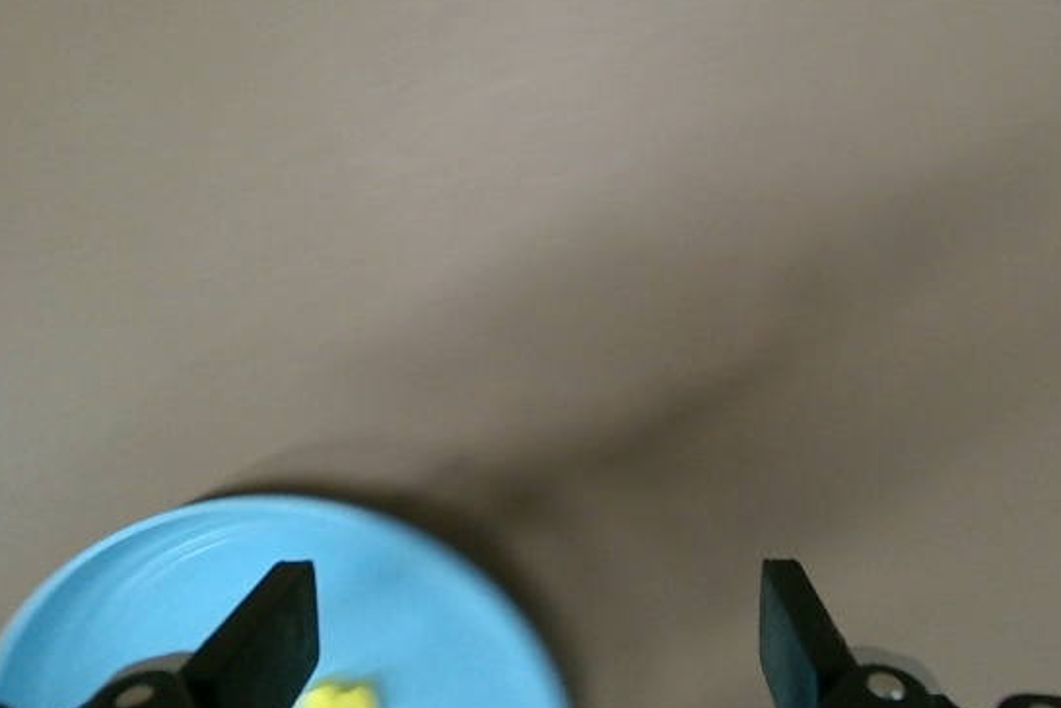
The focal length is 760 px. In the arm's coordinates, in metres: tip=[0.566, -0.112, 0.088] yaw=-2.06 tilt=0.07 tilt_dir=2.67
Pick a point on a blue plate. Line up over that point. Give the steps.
Blue plate: at (416, 623)
Where the gripper would land: (558, 427)
Offset right in the image ≈ -0.050 m
Offset up in the image ≈ -0.067 m
Image right, in the arm's axes = (cos(yaw), sin(yaw)) = (cos(-2.06), sin(-2.06)) = (-0.470, -0.883)
Image up, in the arm's axes = (-sin(yaw), cos(yaw)) = (0.883, -0.470)
Move = offset right * image right + offset up * image up = -0.050 * (-0.470, -0.883) + (-0.067) * (0.883, -0.470) = (-0.036, 0.076) m
Target = tip + move = (0.566, -0.112) + (-0.036, 0.076) = (0.530, -0.036) m
Distance to move = sqrt((-0.036)^2 + 0.076^2) = 0.084 m
Lined up before the move (within 0.02 m)? 0.084 >= 0.02, so no
